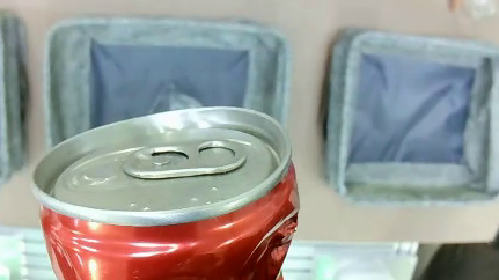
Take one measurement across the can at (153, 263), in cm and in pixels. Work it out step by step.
Actual span ~ 6.5 cm
Endpoints: (54, 270), (283, 256)
Span in the image = sqrt((283 - 54)**2 + (270 - 256)**2) = 229 px
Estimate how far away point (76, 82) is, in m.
0.54
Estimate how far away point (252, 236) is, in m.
0.10
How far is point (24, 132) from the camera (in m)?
0.57
